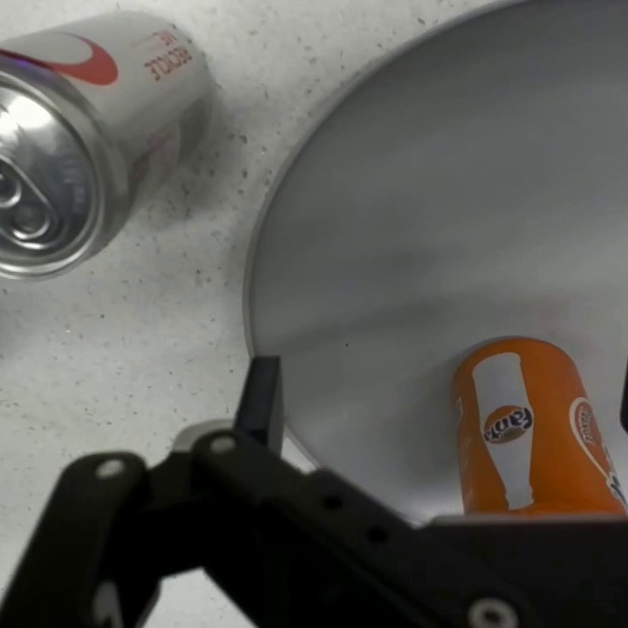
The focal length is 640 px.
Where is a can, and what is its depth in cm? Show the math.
Position in the image: (43, 129)
Opposite edges: (27, 35), (87, 257)
Span in pixels = √((87 - 27)² + (257 - 35)²) = 230 px
Actual span ≈ 5.7 cm
Distance from the camera = focal length · actual span / span in pixels = 640 · 5.7 / 230 = 15.9 cm
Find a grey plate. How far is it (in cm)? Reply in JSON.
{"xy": [590, 181], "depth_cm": 24.6}
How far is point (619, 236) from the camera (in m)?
0.257
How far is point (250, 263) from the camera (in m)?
0.261
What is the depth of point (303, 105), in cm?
24.3
